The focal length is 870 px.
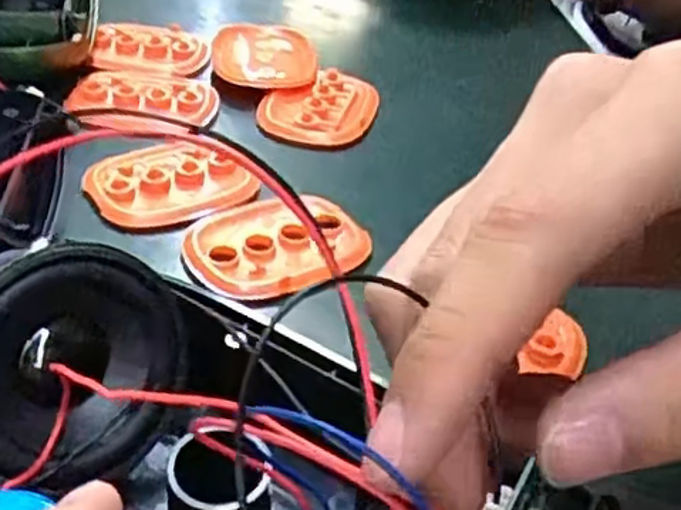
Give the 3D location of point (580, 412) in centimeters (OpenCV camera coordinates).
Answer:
(4.0, 2.6, 14.7)

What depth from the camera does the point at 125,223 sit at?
0.30m

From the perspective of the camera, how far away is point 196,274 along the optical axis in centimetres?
27.8

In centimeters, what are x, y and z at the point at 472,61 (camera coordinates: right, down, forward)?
(8.0, -11.9, 53.0)

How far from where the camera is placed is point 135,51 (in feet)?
1.32

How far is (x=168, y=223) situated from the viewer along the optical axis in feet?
0.99

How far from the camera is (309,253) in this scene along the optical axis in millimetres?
296

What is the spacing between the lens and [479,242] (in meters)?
0.13

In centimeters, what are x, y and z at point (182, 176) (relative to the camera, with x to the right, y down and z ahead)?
(-5.9, -3.0, 32.1)

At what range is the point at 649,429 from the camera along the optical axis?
14.6cm

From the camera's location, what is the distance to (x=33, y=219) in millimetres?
295

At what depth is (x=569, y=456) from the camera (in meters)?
0.15
